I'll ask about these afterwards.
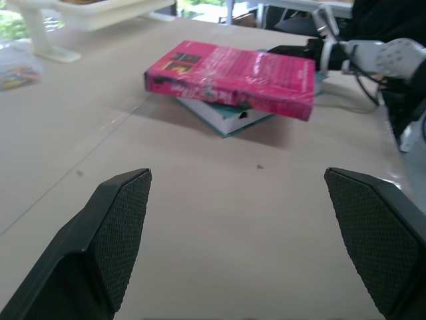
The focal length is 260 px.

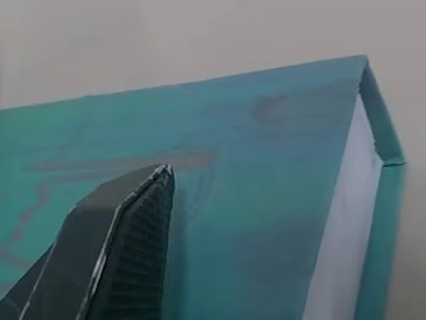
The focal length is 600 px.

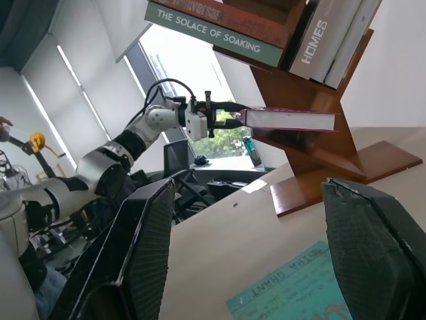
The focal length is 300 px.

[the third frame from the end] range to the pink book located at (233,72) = 15 inches
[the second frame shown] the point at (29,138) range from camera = 6 inches
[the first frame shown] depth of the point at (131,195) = 3 inches
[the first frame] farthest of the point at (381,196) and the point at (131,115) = the point at (131,115)
